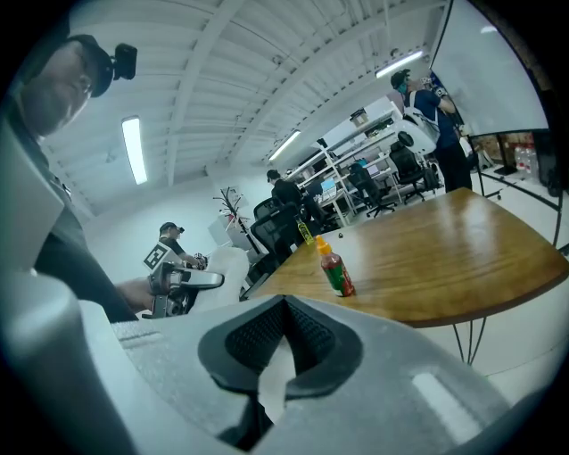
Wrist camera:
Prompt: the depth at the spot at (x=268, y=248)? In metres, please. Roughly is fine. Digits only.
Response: 1.29

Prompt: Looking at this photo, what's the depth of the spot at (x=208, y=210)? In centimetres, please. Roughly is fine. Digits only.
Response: 280

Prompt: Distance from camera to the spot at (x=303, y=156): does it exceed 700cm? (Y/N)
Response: N.

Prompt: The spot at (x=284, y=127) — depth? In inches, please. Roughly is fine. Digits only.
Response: 126

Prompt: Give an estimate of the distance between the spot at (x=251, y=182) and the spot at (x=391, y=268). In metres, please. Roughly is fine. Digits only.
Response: 3.99

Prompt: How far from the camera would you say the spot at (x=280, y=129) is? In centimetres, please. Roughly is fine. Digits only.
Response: 323

